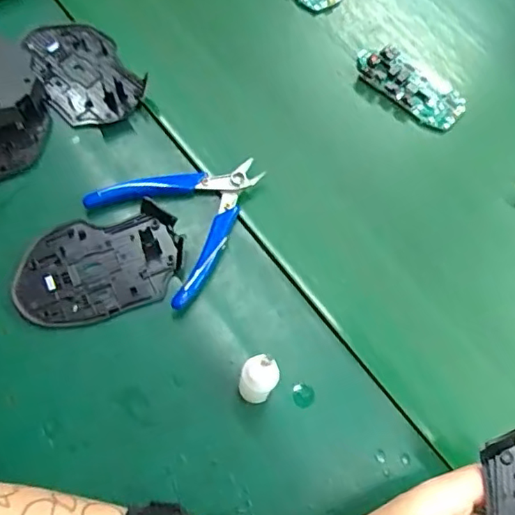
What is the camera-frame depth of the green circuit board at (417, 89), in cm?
47.1
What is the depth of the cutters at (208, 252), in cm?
40.3
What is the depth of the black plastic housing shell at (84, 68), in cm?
44.5
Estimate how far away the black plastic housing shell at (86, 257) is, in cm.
39.0
